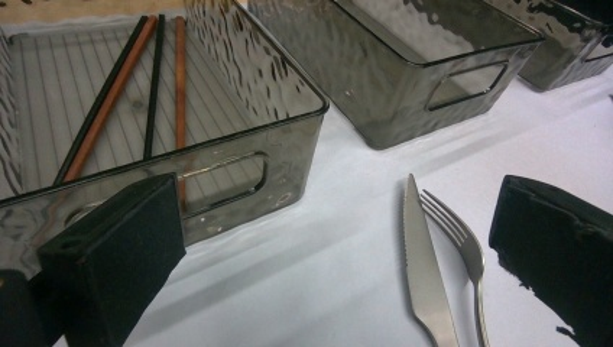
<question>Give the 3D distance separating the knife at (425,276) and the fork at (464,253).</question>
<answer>3.3 cm</answer>
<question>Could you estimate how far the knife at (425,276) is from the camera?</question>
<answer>18.2 cm</answer>
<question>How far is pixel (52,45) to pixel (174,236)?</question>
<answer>29.2 cm</answer>
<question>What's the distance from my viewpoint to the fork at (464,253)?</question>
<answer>19.4 cm</answer>
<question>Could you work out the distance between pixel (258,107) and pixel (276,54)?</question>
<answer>5.7 cm</answer>
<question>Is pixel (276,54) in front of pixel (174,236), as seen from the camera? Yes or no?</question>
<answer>No</answer>
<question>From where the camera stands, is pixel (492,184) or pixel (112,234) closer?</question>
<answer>Pixel (112,234)</answer>
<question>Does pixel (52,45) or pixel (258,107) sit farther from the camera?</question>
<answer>Pixel (52,45)</answer>
